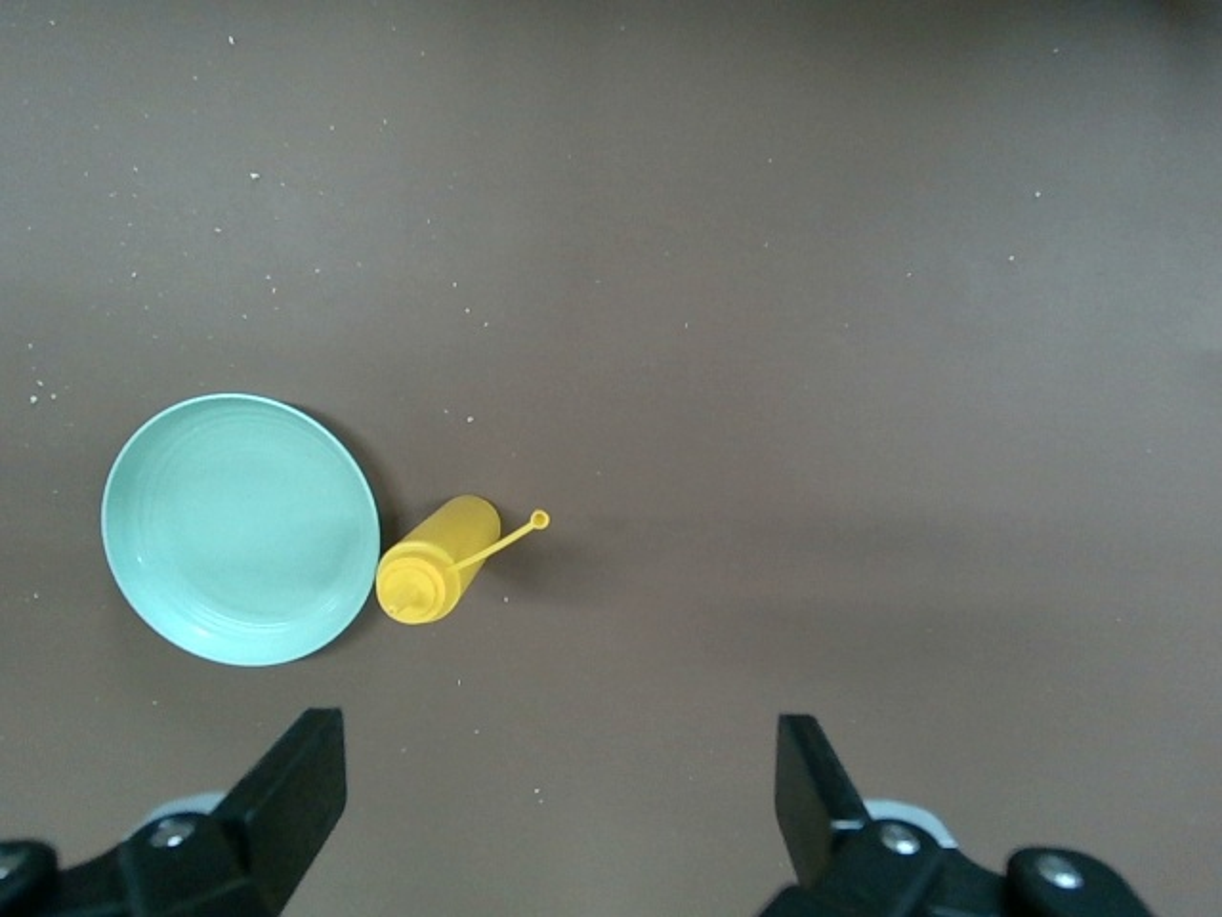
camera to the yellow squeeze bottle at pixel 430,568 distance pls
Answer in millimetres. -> About 399 mm from the camera.
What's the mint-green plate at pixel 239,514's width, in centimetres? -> Best guess: 19.8 cm.
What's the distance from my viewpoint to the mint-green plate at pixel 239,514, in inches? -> 21.3 in, roughly.
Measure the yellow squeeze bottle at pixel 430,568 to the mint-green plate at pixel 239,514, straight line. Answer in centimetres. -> Looks like 22.7 cm.
